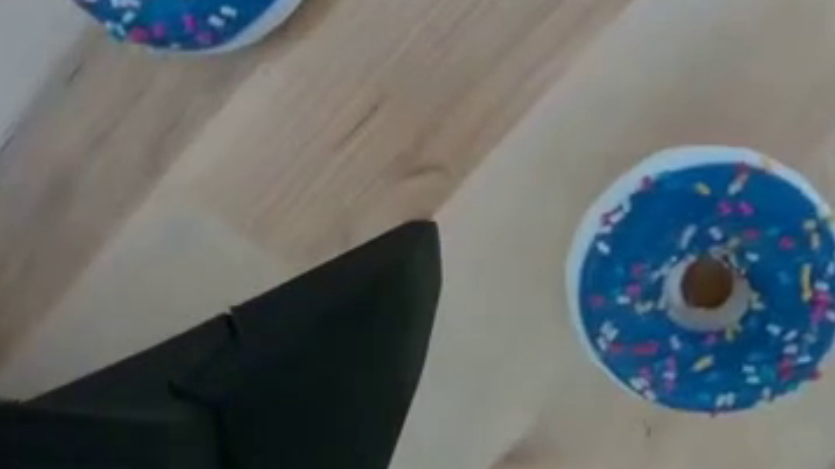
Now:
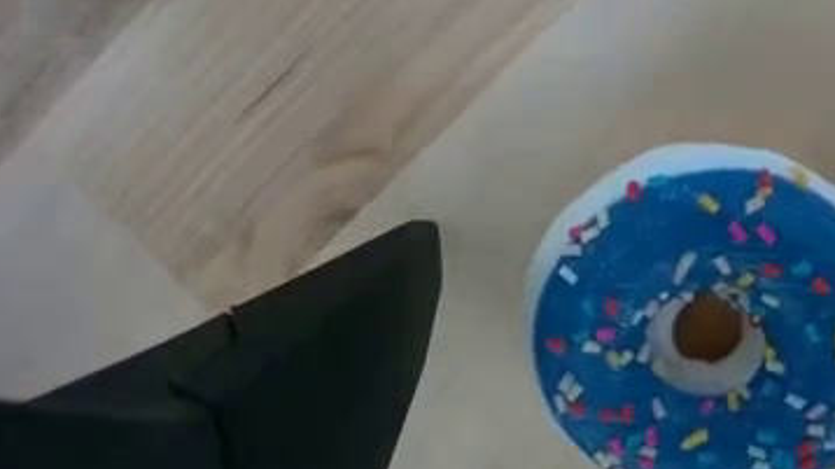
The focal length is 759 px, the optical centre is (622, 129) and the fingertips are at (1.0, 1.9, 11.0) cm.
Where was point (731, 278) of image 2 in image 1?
[722, 242]
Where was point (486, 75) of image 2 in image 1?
[523, 107]
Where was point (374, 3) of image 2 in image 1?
[435, 56]
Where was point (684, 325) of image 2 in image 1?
[690, 281]
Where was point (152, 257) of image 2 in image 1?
[274, 261]
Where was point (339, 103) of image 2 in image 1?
[411, 134]
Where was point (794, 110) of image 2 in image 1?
[761, 118]
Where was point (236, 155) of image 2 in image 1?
[333, 177]
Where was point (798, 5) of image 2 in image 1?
[759, 40]
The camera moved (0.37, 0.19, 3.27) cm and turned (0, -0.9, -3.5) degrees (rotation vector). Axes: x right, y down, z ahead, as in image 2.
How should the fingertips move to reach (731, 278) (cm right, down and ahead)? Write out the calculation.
In image 1: (722, 242)
Lens distortion: small
Corrected for the turn = (722, 242) rotated by (0, 0.9, 3.5) degrees = (727, 249)
Disparity in y = 249 - 278 = -29 px
Pixels from centre = 249 - 129 = 120 px
Depth = (focal length × move down - pixels from centre × move ahead) / disparity = (759 × 0.19 - 120 × 3.27) / (-29) = (144.21 - 392.4) / (-29) = -248.19 / (-29) = 8.6 cm
Right of the camera = (x - centre x) × depth / focal length = (731 - 622) × 8.6 / 759 = 1.2 cm
Down from the camera = (y - centre y) × depth / focal length = (278 - 129) × 8.6 / 759 = 1.7 cm
From the fingertips = (right, down, depth) - fingertips = (1.2, 1.7, 8.6) - (1.0, 1.9, 11.0) = (0.2, -0.2, -2.4) cm
Between the fingers? maybe
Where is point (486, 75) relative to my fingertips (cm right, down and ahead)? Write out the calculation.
In image 1: (523, 107)
Lens distortion: small
Corrected for the turn = (523, 107) rotated by (0, 0.9, 3.5) degrees = (537, 101)
Disparity in x = 537 - 486 = 51 px
Pixels from centre = 537 - 622 = -85 px
Depth = (focal length × move right - pixels from centre × move ahead) / disparity = (759 × 0.37 - (-85) × 3.27) / 51 = (280.83 - (-277.95)) / 51 = 558.78 / 51 = 11.0 cm
Right of the camera = (x - centre x) × depth / focal length = (486 - 622) × 11.0 / 759 = -2.0 cm
Down from the camera = (y - centre y) × depth / focal length = (75 - 129) × 11.0 / 759 = -0.8 cm
From the fingertips = (right, down, depth) - fingertips = (-2.0, -0.8, 11.0) - (1.0, 1.9, 11.0) = (-3.0, -2.7, 0.0) cm
Between the fingers? no
